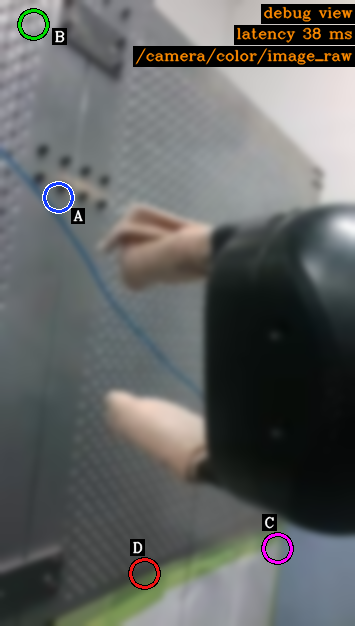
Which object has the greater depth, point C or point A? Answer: Between point C and point A, the greater distance from the camera belongs to point C.
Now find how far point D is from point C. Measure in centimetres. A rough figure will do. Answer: The distance separating point C and point D is roughly 48cm.
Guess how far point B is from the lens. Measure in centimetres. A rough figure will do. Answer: The z-distance from the camera to point B is 46cm.
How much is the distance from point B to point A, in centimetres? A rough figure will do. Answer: The 3D distance between point B and point A comes to 17cm.
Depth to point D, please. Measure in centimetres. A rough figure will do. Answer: The distance between the lens and point D is 65cm.
